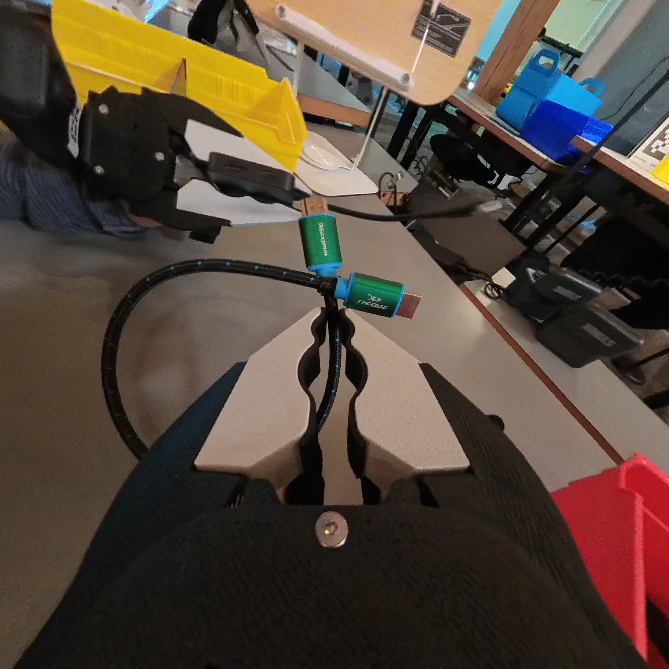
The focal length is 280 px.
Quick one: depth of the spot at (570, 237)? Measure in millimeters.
3114 mm
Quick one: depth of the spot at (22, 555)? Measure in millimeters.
139 mm
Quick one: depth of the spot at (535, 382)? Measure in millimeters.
361 mm
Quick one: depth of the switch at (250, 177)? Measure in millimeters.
197 mm
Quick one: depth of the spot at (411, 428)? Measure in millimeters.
73 mm
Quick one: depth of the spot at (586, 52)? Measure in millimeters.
2592 mm
